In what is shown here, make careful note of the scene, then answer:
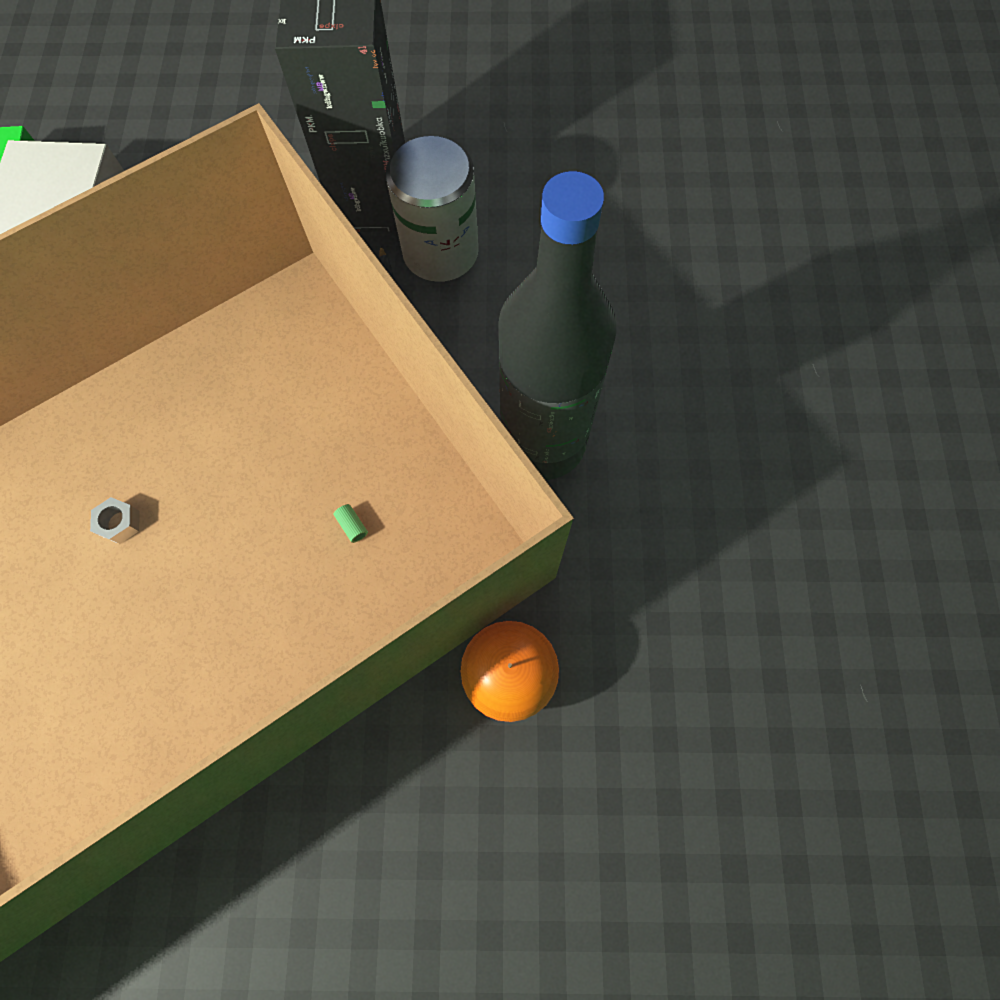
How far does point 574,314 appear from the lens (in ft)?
1.36

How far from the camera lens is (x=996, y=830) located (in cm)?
53.3

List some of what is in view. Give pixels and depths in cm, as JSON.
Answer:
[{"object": "can", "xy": [434, 207], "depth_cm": 58.9}, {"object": "nut", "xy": [107, 513], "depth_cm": 60.6}]

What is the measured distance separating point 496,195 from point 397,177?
0.516 ft

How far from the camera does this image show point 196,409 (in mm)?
646

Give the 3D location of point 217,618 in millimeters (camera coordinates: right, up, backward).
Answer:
(-231, -97, -585)

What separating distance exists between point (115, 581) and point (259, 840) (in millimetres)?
242

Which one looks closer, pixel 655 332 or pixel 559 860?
pixel 559 860

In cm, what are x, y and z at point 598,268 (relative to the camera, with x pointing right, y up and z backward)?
(9.5, 22.4, -69.3)

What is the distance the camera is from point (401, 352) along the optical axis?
1.944ft

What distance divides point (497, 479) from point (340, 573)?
0.16 metres

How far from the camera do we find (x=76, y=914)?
0.52 meters

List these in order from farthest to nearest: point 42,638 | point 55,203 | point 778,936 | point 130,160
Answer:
1. point 130,160
2. point 55,203
3. point 42,638
4. point 778,936

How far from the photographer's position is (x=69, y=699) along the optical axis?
56.6 cm

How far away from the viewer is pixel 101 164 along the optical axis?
2.099 feet

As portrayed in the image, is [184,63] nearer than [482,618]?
No

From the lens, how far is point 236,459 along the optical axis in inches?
24.79

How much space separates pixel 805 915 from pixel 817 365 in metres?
0.45
